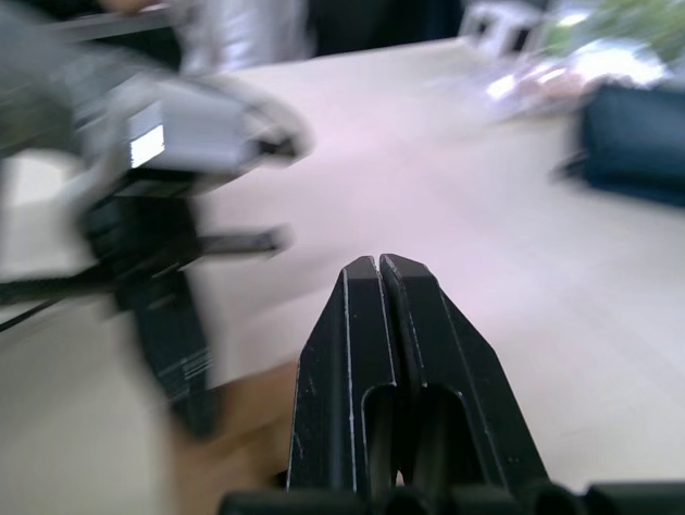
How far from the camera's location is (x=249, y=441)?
167 mm

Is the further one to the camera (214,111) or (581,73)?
(581,73)

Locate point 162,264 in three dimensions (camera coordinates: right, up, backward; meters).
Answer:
(-0.074, -0.003, -0.175)

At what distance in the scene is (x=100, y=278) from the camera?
17.9cm

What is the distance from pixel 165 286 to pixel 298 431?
138 mm

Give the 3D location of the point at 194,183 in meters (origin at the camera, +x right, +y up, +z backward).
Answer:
(-0.054, 0.027, -0.154)

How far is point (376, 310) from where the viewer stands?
72mm

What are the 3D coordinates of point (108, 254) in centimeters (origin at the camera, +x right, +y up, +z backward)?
(-9.6, 0.1, -17.4)

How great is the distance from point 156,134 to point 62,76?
0.257ft

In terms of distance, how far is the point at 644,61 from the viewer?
475 millimetres

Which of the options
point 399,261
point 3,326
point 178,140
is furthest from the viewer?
point 3,326

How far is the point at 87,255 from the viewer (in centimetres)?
18.1

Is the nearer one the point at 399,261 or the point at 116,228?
the point at 399,261

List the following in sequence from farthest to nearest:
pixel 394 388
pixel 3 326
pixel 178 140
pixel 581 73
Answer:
pixel 581 73
pixel 3 326
pixel 178 140
pixel 394 388

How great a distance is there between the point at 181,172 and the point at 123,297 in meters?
0.066

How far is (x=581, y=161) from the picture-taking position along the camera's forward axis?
400 mm

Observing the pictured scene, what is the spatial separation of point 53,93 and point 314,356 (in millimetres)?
181

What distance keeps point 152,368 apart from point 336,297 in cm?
12.3

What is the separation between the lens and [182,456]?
16.0 centimetres

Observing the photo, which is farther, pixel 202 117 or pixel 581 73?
pixel 581 73

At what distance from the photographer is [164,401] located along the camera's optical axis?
16.6cm

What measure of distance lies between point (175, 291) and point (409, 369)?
0.139 m

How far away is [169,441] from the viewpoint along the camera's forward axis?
16.3 centimetres
